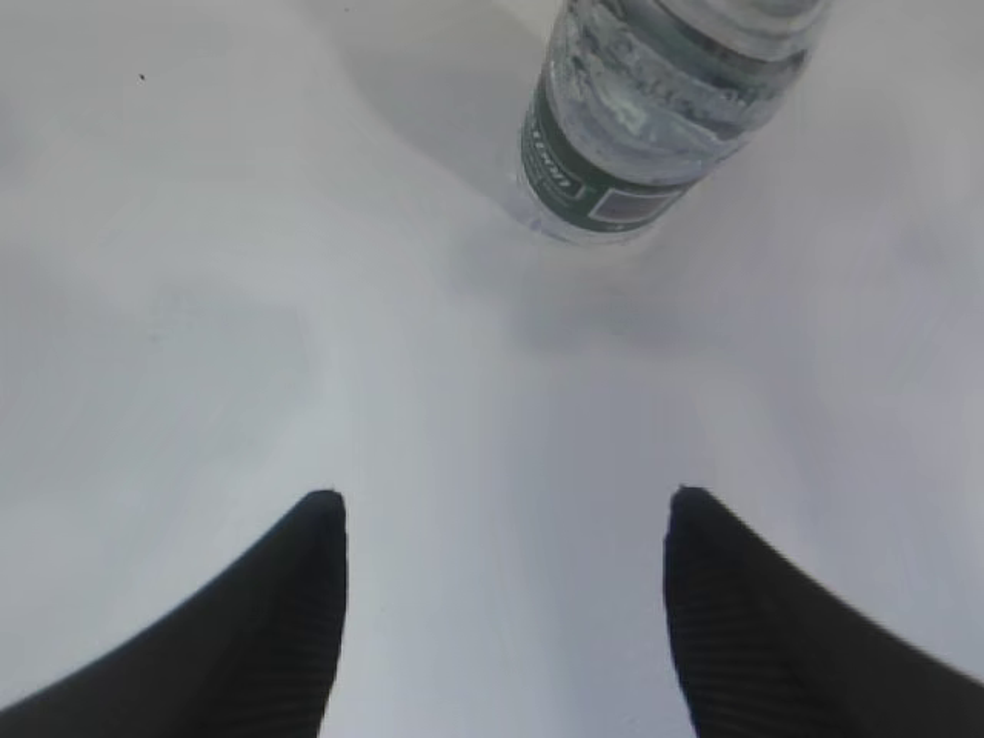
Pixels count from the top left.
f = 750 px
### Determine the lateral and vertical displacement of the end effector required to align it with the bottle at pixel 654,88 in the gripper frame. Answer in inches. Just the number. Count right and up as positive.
+1.3, +2.6

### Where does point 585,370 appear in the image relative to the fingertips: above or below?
above

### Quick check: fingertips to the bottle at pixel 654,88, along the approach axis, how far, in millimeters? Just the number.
70

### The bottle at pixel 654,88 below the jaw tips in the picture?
no

